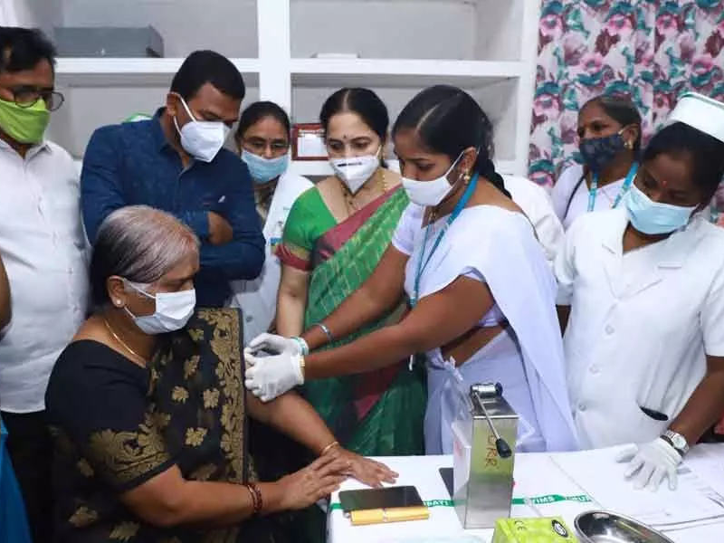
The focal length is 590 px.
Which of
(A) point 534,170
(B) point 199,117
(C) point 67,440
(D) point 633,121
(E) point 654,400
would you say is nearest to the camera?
(C) point 67,440

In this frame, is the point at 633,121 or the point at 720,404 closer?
the point at 720,404

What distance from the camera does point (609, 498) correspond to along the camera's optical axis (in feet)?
3.57

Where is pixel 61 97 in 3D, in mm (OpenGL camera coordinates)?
(-843, 488, -1610)

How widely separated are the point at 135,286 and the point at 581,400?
102 cm

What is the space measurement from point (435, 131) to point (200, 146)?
0.79 meters

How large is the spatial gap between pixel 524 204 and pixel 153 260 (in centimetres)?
138

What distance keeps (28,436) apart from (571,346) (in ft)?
4.88

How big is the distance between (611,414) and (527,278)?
1.27 feet

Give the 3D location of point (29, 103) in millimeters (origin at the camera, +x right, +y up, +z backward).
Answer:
(-878, 443, -1513)

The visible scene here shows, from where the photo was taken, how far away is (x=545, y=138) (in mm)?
2586

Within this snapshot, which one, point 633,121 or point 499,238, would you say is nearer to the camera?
point 499,238

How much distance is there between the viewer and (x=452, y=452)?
1345 mm

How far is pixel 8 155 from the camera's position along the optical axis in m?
1.57

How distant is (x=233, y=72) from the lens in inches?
68.9

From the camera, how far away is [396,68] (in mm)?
2422

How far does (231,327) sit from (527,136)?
177 centimetres

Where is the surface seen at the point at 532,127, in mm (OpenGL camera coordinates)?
(743, 630, -2594)

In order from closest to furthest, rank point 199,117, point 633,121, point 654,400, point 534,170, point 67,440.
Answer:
1. point 67,440
2. point 654,400
3. point 199,117
4. point 633,121
5. point 534,170

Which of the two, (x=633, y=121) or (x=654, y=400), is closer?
(x=654, y=400)

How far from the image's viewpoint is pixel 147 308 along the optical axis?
1168 millimetres

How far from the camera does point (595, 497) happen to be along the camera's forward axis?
1088 mm

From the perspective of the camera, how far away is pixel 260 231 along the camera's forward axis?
1.87 metres
